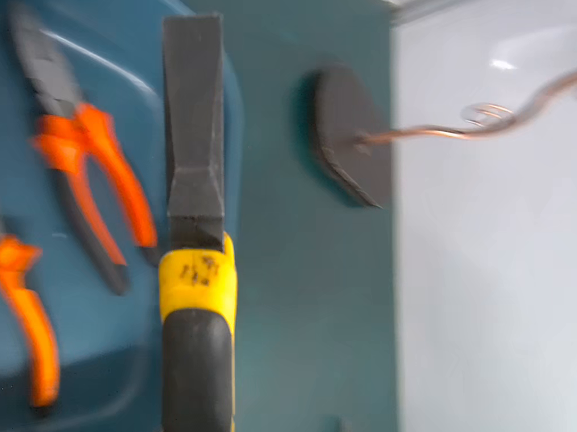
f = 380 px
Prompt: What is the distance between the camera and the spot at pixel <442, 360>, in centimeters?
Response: 68.1 centimeters

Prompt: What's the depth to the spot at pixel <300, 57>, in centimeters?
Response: 44.9 centimeters

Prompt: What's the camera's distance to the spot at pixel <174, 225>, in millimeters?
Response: 83 millimeters

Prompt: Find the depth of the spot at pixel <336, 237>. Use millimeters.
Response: 501 millimeters

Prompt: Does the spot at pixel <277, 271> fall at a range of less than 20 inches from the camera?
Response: yep

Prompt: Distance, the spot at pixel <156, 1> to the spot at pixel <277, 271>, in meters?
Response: 0.256 meters

